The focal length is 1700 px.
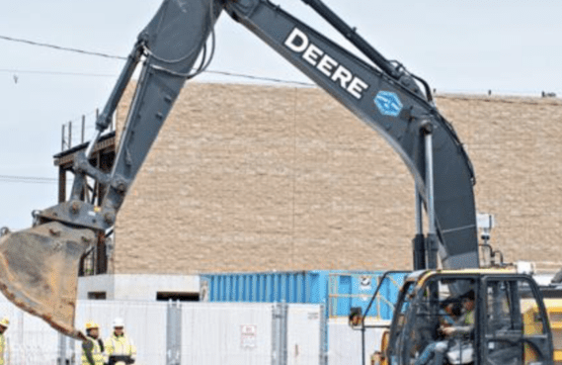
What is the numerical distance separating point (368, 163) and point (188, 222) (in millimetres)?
6983

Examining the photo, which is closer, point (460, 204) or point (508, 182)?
point (460, 204)

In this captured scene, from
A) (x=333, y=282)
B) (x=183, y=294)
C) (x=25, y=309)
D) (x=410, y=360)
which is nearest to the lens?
(x=25, y=309)

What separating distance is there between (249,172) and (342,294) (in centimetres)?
1462

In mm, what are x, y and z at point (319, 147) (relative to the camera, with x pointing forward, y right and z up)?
(58278, 1324, 1189)

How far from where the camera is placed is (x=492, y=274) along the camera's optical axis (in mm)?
24246

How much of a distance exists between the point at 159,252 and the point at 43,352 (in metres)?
21.2

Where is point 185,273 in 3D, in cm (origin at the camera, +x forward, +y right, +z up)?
(5581, -315, -299)

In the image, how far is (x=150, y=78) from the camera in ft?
74.0

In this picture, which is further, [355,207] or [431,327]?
[355,207]

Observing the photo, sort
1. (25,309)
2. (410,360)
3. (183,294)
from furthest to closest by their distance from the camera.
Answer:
(183,294)
(410,360)
(25,309)

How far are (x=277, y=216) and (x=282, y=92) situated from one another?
4.22m

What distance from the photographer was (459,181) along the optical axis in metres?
25.0

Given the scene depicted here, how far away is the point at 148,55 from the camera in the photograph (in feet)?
74.4

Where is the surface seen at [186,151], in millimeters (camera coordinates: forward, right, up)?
(56556, -3153, 1019)

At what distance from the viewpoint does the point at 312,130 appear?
58.2 metres

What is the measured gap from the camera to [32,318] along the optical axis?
3493cm

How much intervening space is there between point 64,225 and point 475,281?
22.8ft

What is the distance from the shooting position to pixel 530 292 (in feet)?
81.7

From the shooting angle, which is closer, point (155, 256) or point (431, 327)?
point (431, 327)

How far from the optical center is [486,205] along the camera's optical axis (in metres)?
60.7

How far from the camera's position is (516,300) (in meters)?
24.6

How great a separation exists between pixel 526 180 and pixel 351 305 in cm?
1883
